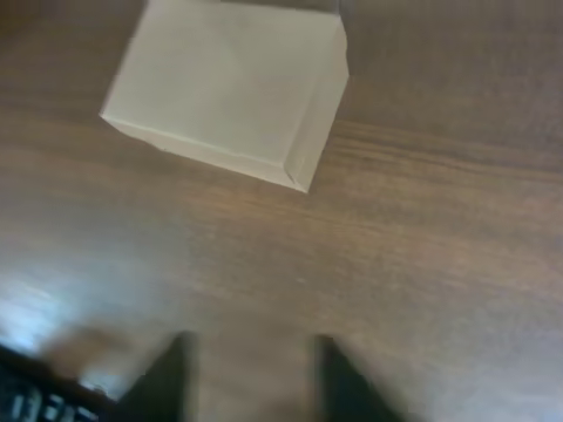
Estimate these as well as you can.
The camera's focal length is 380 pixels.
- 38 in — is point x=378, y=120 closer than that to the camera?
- yes
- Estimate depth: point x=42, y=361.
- 43.5 cm
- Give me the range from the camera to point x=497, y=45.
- 38.0 cm
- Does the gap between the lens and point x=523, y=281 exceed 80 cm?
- no
